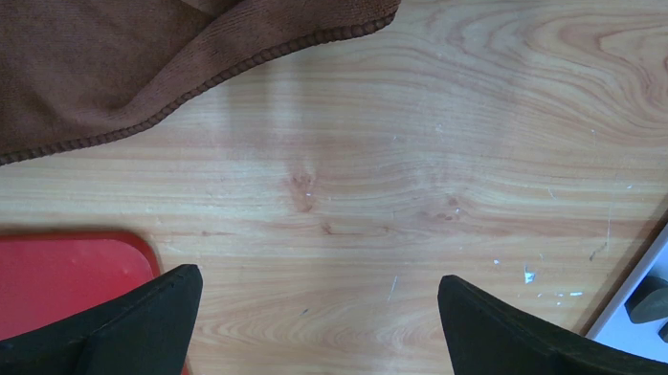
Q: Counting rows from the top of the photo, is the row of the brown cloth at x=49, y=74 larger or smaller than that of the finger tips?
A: smaller
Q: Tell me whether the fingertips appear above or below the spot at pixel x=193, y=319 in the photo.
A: above
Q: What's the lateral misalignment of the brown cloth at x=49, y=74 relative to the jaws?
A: left: 13.7 centimetres
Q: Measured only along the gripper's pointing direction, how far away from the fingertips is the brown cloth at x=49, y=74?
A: ~10.6 centimetres
